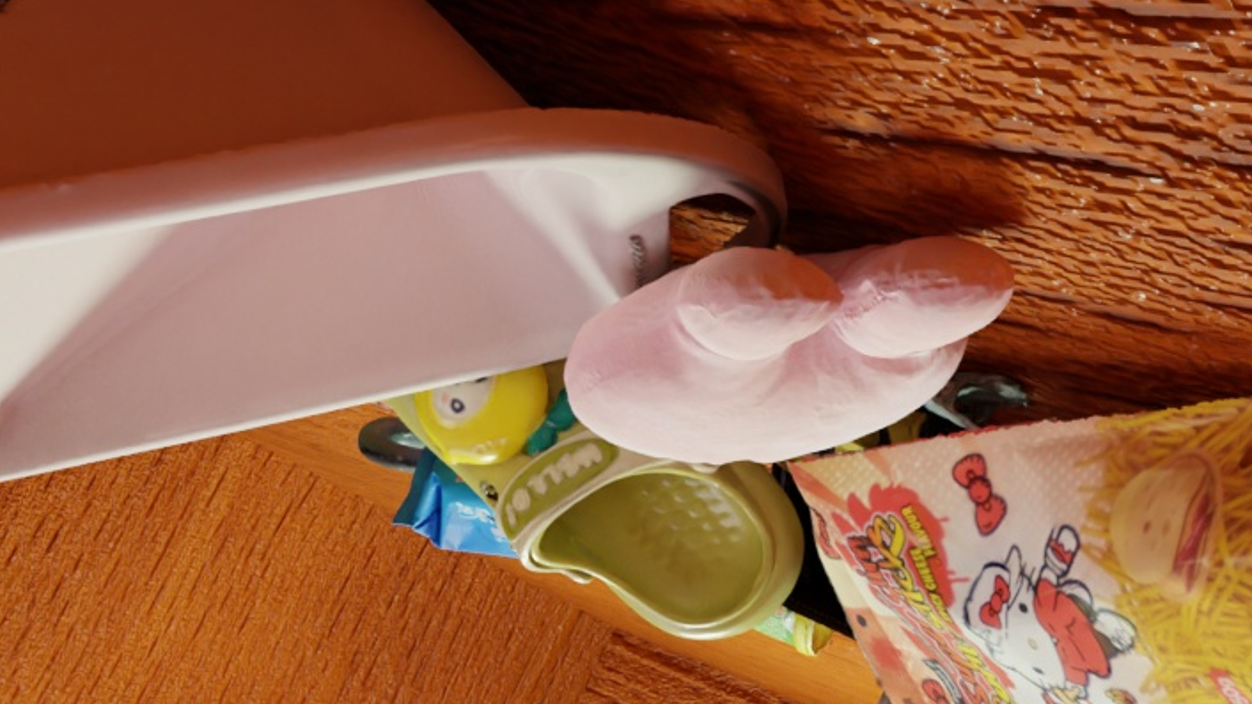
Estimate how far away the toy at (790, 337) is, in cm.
46.6
